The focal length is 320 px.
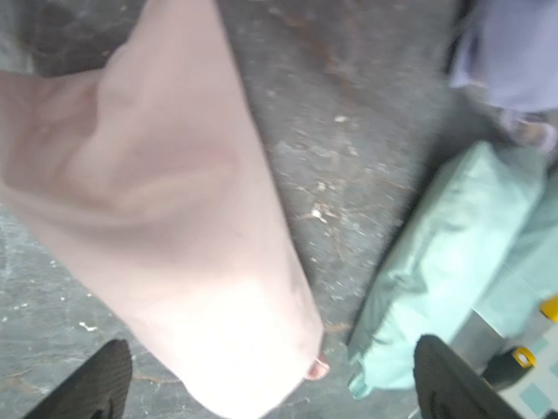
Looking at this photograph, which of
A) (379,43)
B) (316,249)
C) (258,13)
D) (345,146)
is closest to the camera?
(258,13)

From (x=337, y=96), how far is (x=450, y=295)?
0.129m

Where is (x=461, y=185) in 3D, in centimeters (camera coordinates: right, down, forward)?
(8.8, -1.1, 15.6)

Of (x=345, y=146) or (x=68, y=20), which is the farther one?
(x=345, y=146)

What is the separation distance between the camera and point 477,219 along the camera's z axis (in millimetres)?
162

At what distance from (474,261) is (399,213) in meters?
0.044

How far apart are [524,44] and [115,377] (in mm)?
173

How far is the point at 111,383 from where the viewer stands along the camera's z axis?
9.1 cm

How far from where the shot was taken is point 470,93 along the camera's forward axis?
0.536 feet

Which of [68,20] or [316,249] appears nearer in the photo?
[68,20]

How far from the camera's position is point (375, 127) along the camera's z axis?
0.151 m

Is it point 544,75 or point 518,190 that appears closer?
point 544,75

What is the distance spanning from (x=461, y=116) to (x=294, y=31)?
0.365ft

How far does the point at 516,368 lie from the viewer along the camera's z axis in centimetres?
43.0

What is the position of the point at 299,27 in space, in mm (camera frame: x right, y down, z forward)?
(7, -62, 110)

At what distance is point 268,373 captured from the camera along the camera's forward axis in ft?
0.483

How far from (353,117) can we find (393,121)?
2.4 cm

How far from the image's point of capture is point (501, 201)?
16.0 centimetres

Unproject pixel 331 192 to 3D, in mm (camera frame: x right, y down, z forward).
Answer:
(27, -9, 162)

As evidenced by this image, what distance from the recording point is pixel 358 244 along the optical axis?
0.195 metres

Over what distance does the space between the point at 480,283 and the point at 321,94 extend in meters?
0.150

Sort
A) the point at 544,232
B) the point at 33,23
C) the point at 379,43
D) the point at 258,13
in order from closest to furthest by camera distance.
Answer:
the point at 33,23
the point at 258,13
the point at 379,43
the point at 544,232

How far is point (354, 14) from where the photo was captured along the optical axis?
0.380 feet
